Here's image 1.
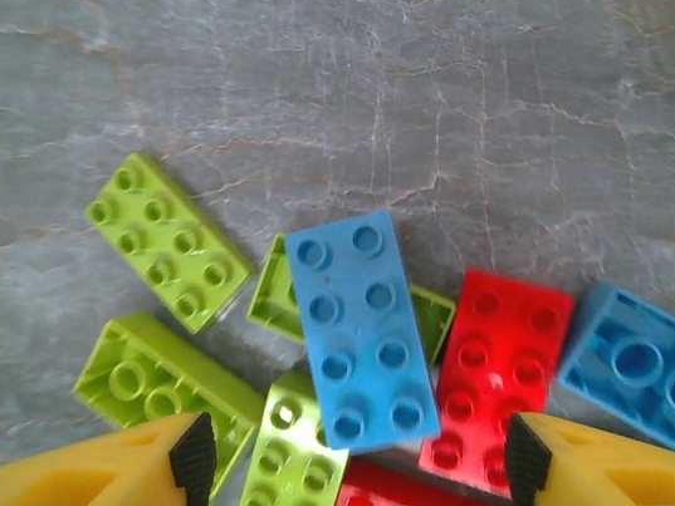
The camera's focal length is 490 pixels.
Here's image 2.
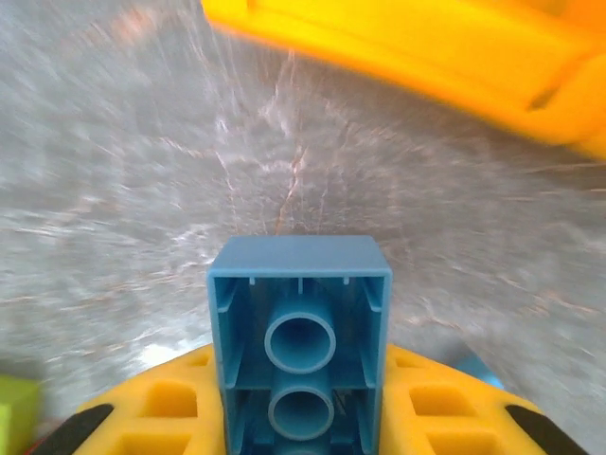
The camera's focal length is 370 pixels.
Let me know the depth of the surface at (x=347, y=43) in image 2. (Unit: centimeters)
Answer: 10.8 cm
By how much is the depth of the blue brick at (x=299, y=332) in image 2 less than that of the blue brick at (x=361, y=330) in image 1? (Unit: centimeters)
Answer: 6.0 cm
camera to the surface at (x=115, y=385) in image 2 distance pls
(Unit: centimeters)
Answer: 15.6 cm
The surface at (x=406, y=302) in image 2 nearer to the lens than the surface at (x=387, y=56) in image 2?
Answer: no
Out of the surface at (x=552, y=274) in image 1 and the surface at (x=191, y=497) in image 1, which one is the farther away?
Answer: the surface at (x=552, y=274) in image 1
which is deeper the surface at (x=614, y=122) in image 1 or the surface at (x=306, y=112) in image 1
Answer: the surface at (x=306, y=112) in image 1
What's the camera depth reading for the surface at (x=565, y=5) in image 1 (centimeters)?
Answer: 15.0 cm
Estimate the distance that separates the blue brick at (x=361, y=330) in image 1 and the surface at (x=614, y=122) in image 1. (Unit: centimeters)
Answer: 10.2 cm
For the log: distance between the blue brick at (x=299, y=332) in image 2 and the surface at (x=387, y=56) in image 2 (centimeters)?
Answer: 8.2 cm
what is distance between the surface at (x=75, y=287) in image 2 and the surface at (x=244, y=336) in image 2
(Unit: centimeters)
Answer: 11.3 cm
